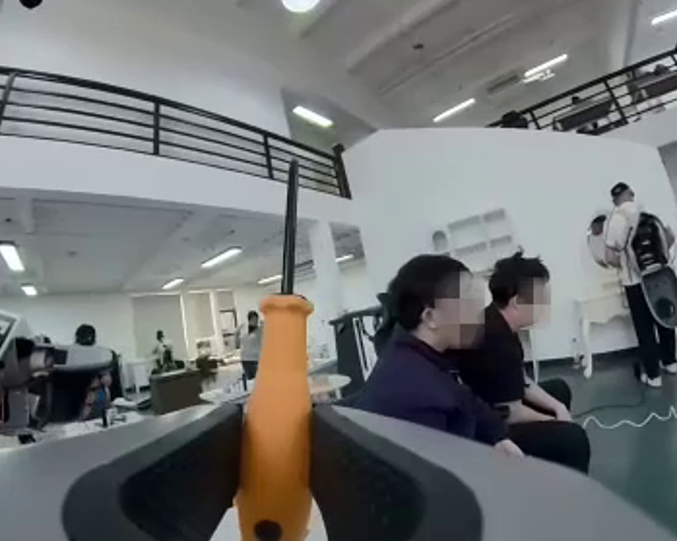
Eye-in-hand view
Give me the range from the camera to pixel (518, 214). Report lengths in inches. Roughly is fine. 124 inches.
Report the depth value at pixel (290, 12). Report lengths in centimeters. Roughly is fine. 409 centimeters.
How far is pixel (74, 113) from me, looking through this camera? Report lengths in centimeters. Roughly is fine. 187 centimeters.
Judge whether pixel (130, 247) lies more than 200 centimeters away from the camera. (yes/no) Yes.
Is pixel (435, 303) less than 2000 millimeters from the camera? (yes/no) Yes.
